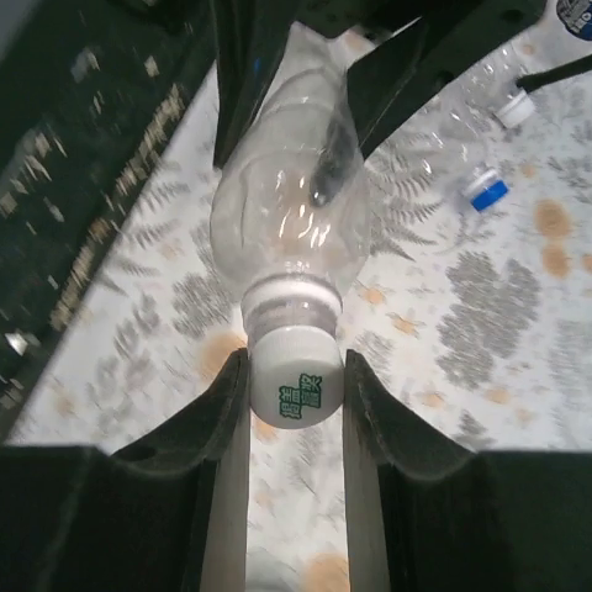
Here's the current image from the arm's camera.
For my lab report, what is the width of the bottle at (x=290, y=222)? about 2.3 in
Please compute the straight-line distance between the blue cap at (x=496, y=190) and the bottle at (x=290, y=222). about 11.5 in
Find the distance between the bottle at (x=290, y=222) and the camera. about 6.1 in
